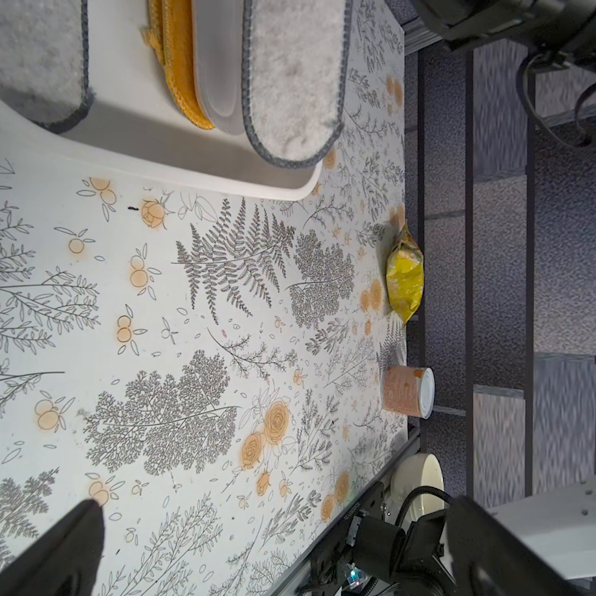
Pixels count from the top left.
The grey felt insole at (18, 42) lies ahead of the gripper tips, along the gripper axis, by 5 inches.
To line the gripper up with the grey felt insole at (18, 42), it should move 4 inches to the left and 5 inches up.
